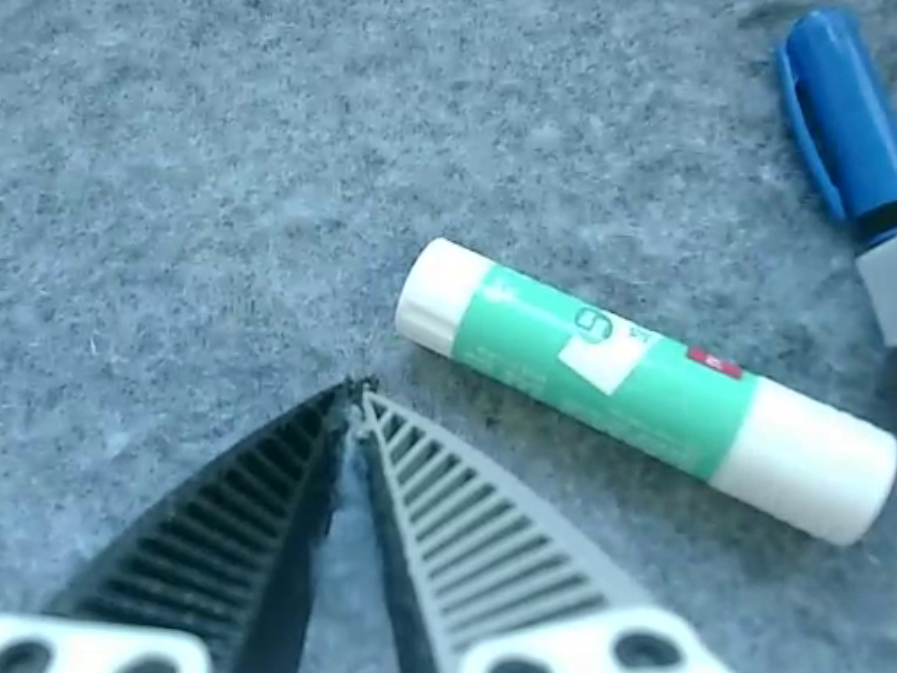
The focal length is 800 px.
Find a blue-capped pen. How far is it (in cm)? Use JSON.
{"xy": [850, 139], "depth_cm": 14.0}
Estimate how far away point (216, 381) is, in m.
0.161
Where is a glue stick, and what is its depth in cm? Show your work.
Pixel: (807, 463)
Endpoints: (622, 439), (670, 338)
Size in pixels = sqrt((670 - 622)^2 + (439 - 338)^2) = 112 px
Physical size: about 1.8 cm
Depth = focal length * physical size / size in pixels = 800 * 1.8 / 112 = 12.9 cm
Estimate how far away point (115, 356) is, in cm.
16.5
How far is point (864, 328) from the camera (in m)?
0.140
